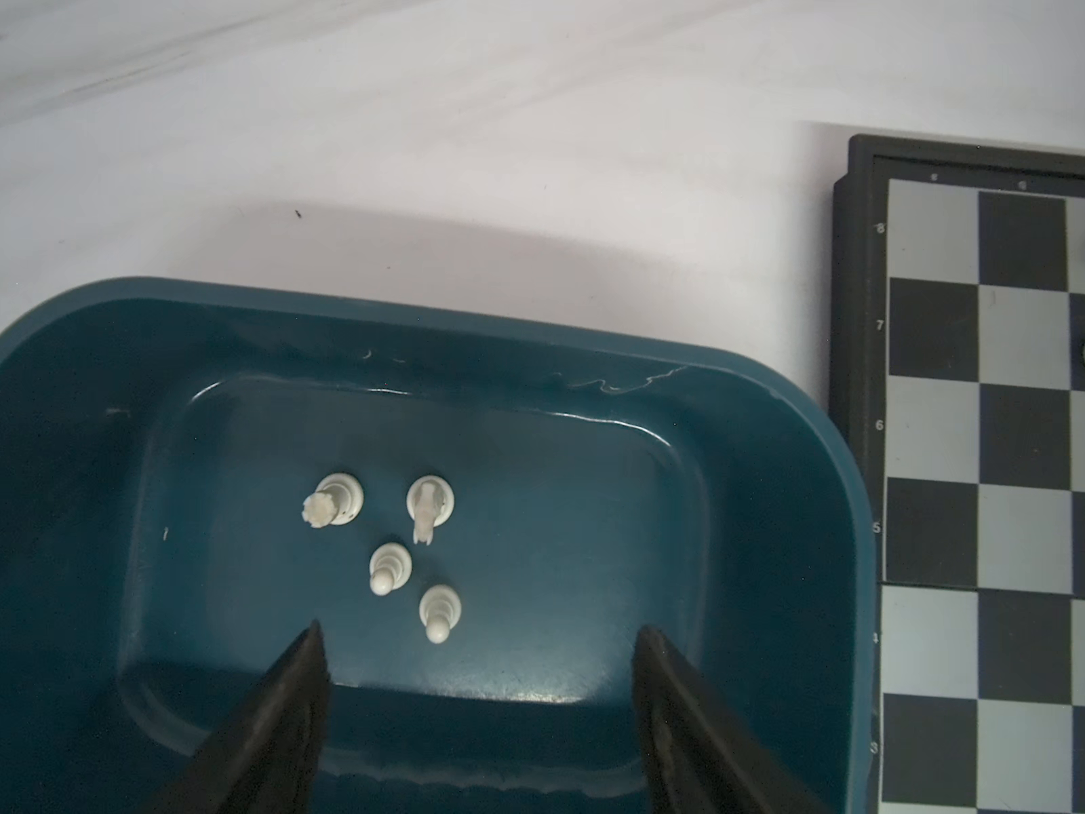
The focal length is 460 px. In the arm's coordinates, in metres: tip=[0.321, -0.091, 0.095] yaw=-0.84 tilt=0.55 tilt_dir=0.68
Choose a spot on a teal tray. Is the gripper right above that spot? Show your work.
Teal tray: pixel (48, 458)
Going straight down, the gripper lands at: (471, 553)
Offset right in the picture ~ -0.129 m
Offset up in the picture ~ 0.038 m
Picture right, in the arm's axes = (cos(yaw), sin(yaw)) = (cos(-0.84), sin(-0.84)) = (0.667, -0.745)
Picture up, in the arm's axes = (-sin(yaw), cos(yaw)) = (0.745, 0.667)
Move = offset right * picture right + offset up * picture up = -0.129 * (0.667, -0.745) + 0.038 * (0.745, 0.667) = (-0.058, 0.121) m
New position = tip + move = (0.321, -0.091) + (-0.058, 0.121) = (0.263, 0.030) m
Length of the move = sqrt((-0.058)**2 + 0.121**2) = 0.134 m
Lined up (within 0.02 m)? 0.134 >= 0.02, so no
